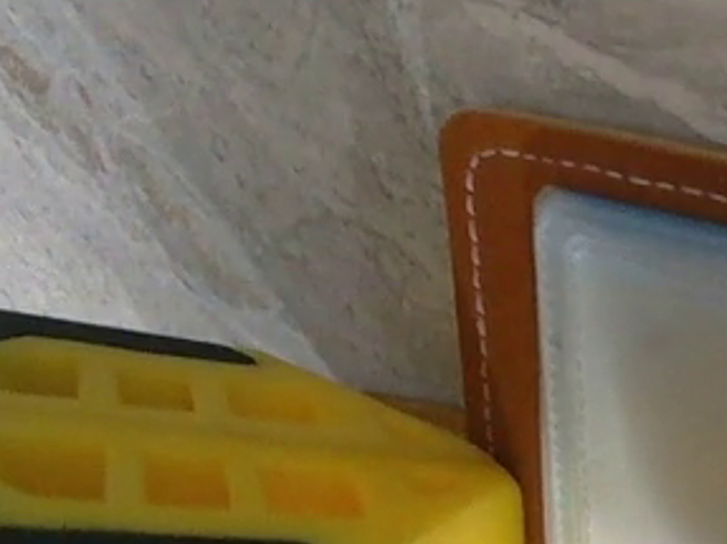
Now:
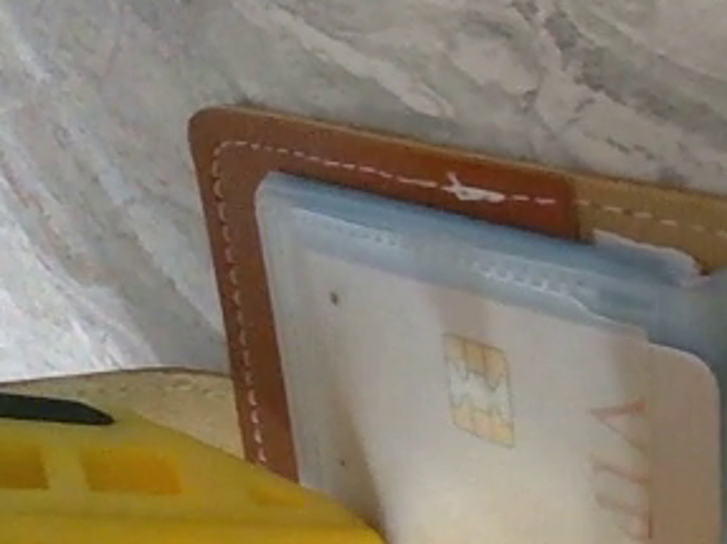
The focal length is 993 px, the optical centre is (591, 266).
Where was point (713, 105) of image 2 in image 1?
out of view
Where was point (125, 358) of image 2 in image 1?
hidden
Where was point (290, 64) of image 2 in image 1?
[539, 81]
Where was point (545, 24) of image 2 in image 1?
out of view
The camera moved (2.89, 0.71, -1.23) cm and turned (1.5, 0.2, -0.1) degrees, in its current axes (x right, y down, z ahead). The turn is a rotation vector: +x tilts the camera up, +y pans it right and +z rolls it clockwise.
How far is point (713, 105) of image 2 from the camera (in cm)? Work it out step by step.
Same point in image 1: out of view, so can't triangulate
Depth ≈ 8.3 cm
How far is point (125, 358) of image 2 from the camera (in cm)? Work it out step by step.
Same point in image 1: hidden, so can't triangulate
Depth ≈ 16.3 cm
